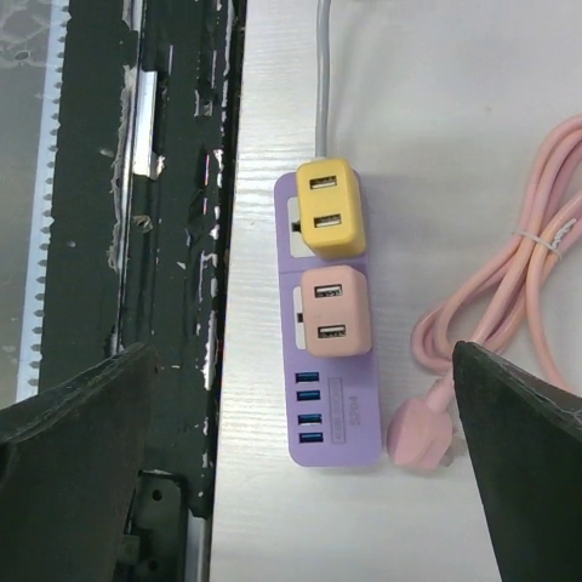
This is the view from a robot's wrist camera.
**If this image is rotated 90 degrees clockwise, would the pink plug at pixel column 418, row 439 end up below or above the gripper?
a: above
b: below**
b: below

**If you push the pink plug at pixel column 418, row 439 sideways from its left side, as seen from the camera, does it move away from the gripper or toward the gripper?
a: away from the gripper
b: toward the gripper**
a: away from the gripper

